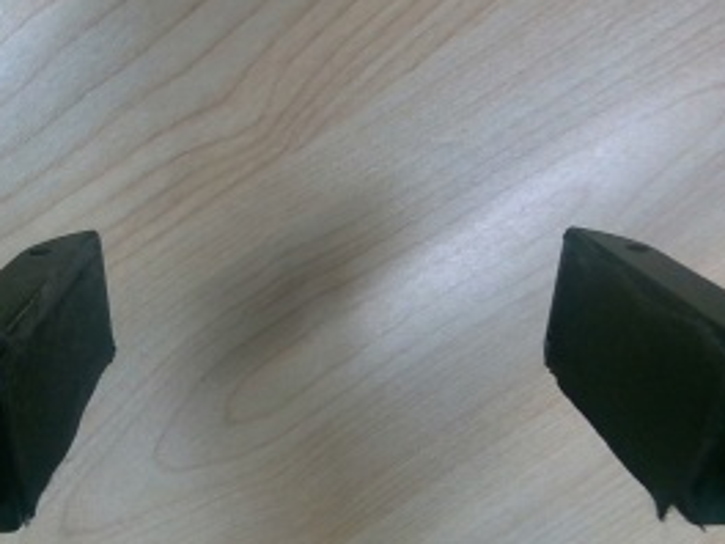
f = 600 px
[request] Is pixel (x=539, y=526) or is pixel (x=259, y=281) the farther one from the camera? Reply in plain English.
[reply] Pixel (x=539, y=526) is deeper.
[request] the depth at pixel (x=168, y=534), in cm? Reply in plain English.
[reply] I'd say 14.9 centimeters.
[request] Please compute the straight-line distance between pixel (x=168, y=534) and pixel (x=317, y=501). [cm] Reply in plain English.
[reply] Best guess: 4.0 centimeters.
